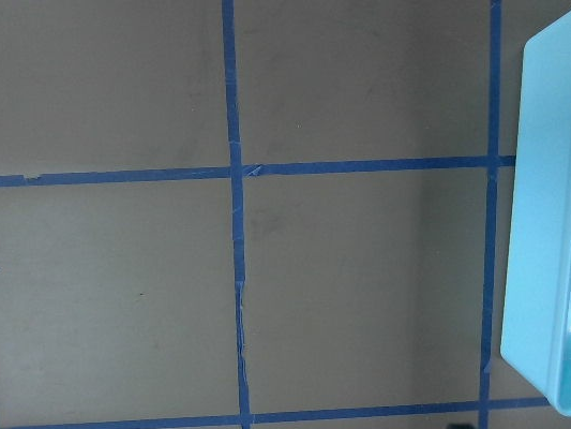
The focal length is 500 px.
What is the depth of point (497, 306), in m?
0.482
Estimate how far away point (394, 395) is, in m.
0.492
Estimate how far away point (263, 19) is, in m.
0.433
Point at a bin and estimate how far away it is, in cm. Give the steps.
Pixel: (536, 215)
Opposite edges: (547, 27), (547, 399)
Apparent size = 399 - 27 = 372 px
Actual size ~ 30.3 cm
Distance = focal length * actual size / apparent size = 500 * 30.3 / 372 = 40.7 cm
